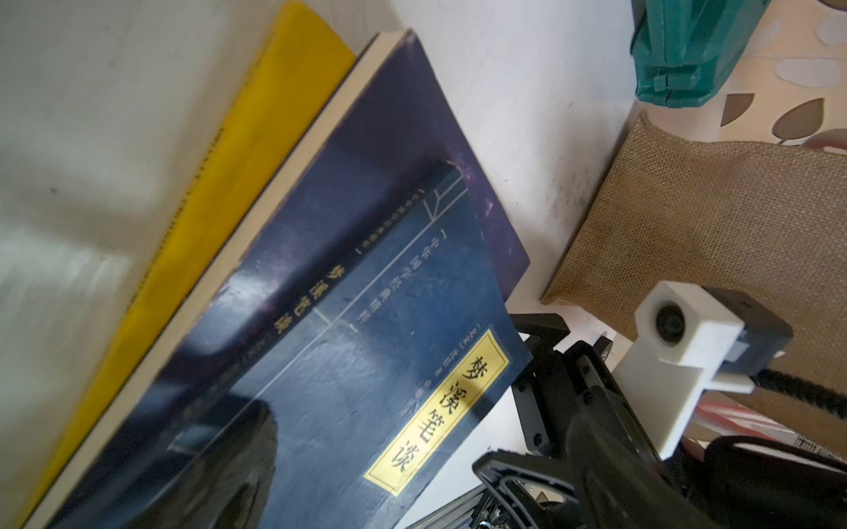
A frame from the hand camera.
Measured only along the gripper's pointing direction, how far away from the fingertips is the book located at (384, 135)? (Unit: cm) About 3.4 centimeters
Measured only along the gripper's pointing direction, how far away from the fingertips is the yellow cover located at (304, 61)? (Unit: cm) About 3.6 centimeters
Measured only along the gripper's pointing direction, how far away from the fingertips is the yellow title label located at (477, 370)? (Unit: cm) About 5.8 centimeters
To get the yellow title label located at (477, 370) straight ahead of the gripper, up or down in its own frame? Down
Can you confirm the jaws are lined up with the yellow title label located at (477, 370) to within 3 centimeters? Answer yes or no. No
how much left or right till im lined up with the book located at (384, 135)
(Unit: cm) Left: 1.2 centimeters
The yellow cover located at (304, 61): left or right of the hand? Left
